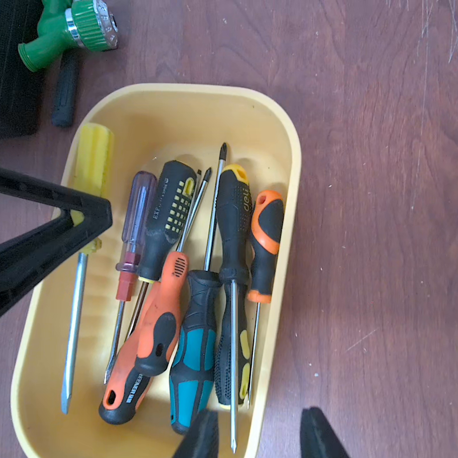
### Give me the side offset to the black grip located at (x=64, y=95), measured from the fingertips. Report lengths in centimetres. Answer in a sentence.
Measured left/right from the fingertips, the black grip located at (x=64, y=95) sits 19.4 cm to the left.

### Which way and how far, horizontally and vertically, to line the fingers up with the yellow storage box located at (x=292, y=149) in centimetres? Answer in a sentence.
The gripper is lined up with the yellow storage box located at (x=292, y=149) once it moves 1.7 cm to the right and 6.3 cm up.

### Determine the vertical component, in the gripper camera image, of the green tap fitting located at (x=72, y=27)'s offset from the gripper's pointing line. Report lengths in centimetres. Answer in a sentence.
Viewed through the wrist-mounted camera, the green tap fitting located at (x=72, y=27) is displaced vertically from the gripper's boresight by 14.4 cm up.

### Determine the left-right offset of the green tap fitting located at (x=72, y=27) from the fingertips. Report lengths in centimetres. Answer in a sentence.
The sideways correction needed to align the end effector with the green tap fitting located at (x=72, y=27) is 17.6 cm to the left.

### I'd like to know the vertical offset, gripper frame, from my fingers' line to the black grip located at (x=64, y=95). Report lengths in centimetres. Answer in a sentence.
In the wrist view, the vertical jog that puts the tool tip in line with the black grip located at (x=64, y=95) is 9.2 cm up.

### In the direction the gripper is pointing, how far off is the yellow storage box located at (x=292, y=149) in centimetres? Answer in a sentence.
The forward offset of the yellow storage box located at (x=292, y=149) from the gripper's fingertips along the tool axis is 12.6 cm.

